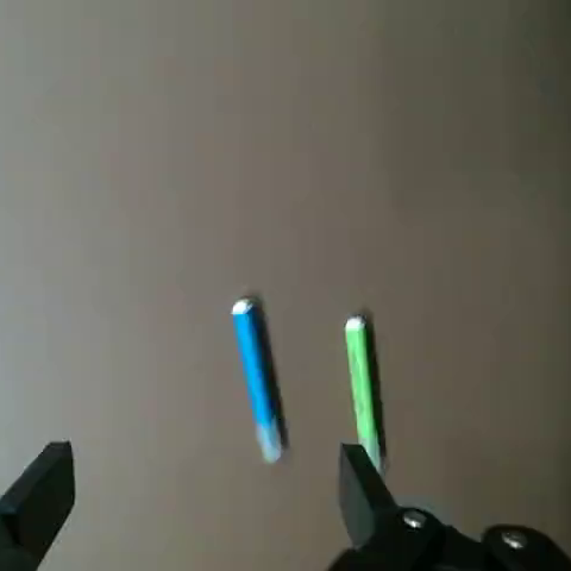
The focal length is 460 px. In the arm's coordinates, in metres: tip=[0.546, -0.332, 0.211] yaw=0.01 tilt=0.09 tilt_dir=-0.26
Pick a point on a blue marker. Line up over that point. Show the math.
Blue marker: pixel (256, 378)
Spot straight below the gripper: (201, 320)
Offset right in the picture: about 0.043 m
Offset up in the picture: about -0.047 m
Picture right, in the arm's axes = (cos(yaw), sin(yaw)) = (cos(0.01), sin(0.01)) = (1.000, 0.010)
Picture up, in the arm's axes = (-sin(yaw), cos(yaw)) = (-0.010, 1.000)
Move = offset right * picture right + offset up * picture up = 0.043 * (1.000, 0.010) + (-0.047) * (-0.010, 1.000) = (0.043, -0.047) m
New position = tip + move = (0.546, -0.332) + (0.043, -0.047) = (0.589, -0.379) m
Length of the move = sqrt(0.043^2 + (-0.047)^2) = 0.064 m
Lined up before the move (within 0.02 m)? 0.064 >= 0.02, so no
